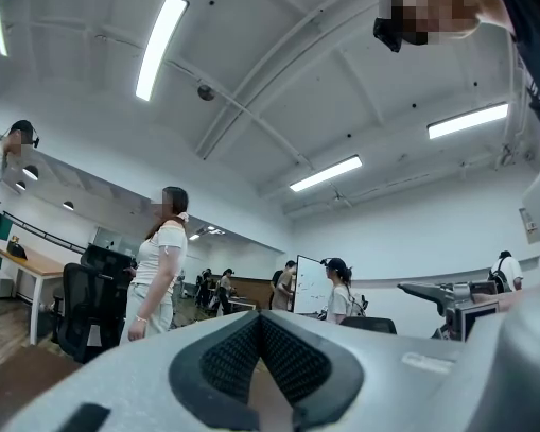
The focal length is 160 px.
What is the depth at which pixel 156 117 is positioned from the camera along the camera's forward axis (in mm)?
2317

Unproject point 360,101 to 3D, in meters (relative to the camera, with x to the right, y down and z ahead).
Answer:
(1.241, -1.576, 1.849)

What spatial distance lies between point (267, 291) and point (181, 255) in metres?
3.855

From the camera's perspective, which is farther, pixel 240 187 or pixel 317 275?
pixel 240 187

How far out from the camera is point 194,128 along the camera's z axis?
2.589 m

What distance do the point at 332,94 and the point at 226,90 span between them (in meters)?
1.434

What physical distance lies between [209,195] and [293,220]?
240.6cm

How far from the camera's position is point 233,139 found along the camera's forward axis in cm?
261.5

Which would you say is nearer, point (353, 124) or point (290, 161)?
point (353, 124)

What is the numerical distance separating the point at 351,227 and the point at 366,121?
2.007 meters

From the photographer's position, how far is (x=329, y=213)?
371.5 cm

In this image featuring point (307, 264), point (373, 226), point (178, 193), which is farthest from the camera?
point (373, 226)

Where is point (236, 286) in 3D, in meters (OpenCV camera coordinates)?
(-1.157, 2.428, 5.105)

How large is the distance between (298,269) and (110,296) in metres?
2.252

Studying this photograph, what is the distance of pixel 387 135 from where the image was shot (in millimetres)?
1951

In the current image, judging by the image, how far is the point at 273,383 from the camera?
16.85 inches

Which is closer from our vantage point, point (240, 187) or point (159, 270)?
point (159, 270)

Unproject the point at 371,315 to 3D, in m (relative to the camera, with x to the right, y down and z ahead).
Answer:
(1.846, 1.692, 2.275)

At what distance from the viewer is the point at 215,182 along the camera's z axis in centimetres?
314.2

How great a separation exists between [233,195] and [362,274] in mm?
3012

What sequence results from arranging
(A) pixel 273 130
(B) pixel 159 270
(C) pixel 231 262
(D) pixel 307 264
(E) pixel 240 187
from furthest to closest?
(C) pixel 231 262, (E) pixel 240 187, (D) pixel 307 264, (A) pixel 273 130, (B) pixel 159 270

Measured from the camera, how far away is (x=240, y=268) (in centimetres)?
505.2

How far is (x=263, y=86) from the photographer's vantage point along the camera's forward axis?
5.907ft
